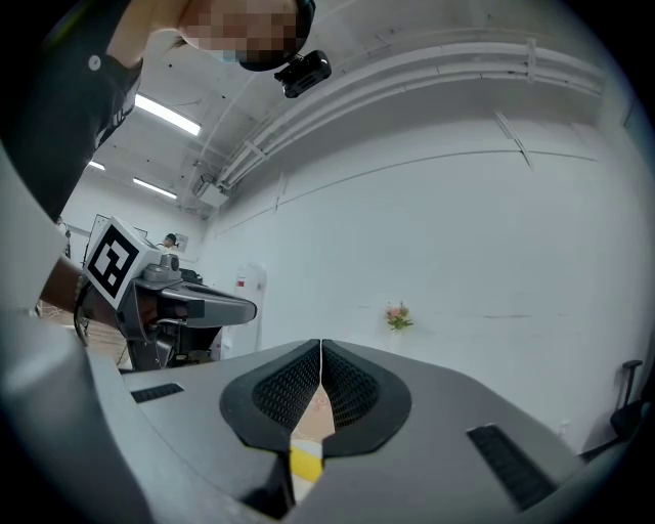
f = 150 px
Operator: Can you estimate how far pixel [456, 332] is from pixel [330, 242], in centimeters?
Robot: 101.8 cm or so.
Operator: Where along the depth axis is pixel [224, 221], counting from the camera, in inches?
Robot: Looks like 121.2 in.
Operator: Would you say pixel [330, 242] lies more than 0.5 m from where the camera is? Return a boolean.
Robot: True
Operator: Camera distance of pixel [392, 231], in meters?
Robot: Roughly 0.945 m.
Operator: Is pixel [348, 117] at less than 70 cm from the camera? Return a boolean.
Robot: False
